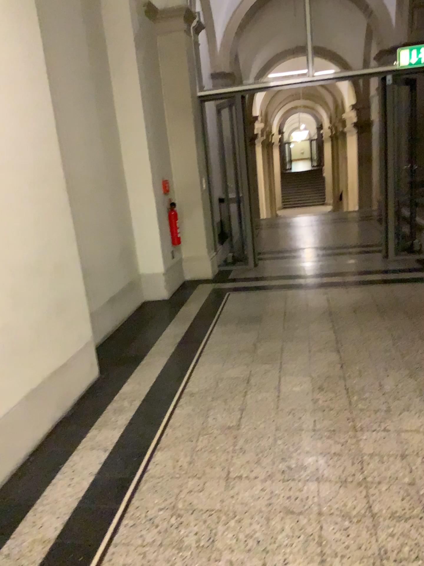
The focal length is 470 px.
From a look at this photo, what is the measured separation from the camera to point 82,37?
13.2 feet

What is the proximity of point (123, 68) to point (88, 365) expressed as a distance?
3004 millimetres

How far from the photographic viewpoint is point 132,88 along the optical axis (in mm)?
4730

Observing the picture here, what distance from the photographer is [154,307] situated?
4953 mm

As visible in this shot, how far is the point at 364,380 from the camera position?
9.63ft

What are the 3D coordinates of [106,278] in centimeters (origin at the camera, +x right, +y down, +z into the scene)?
(-98, 2, 437)

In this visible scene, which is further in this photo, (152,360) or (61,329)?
(152,360)

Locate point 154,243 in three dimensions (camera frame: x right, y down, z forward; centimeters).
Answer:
(-60, -36, 499)

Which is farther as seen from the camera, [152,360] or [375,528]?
[152,360]

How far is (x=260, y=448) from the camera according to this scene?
234cm

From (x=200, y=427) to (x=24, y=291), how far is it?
1.21 m

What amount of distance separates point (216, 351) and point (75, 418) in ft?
3.94

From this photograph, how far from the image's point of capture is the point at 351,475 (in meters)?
2.08

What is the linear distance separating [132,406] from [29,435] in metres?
0.62

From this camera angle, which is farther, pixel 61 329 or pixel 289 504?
pixel 61 329

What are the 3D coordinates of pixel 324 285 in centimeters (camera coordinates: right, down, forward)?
(120, 9, 495)

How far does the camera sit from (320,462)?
2.19m

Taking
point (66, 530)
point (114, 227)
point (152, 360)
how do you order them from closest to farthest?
point (66, 530) → point (152, 360) → point (114, 227)

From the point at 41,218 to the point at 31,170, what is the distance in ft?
0.93

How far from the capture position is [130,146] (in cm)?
478

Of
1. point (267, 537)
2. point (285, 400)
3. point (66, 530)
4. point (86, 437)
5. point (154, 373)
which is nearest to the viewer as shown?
point (267, 537)

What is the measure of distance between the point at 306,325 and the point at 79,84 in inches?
109

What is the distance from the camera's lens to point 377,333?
364 cm
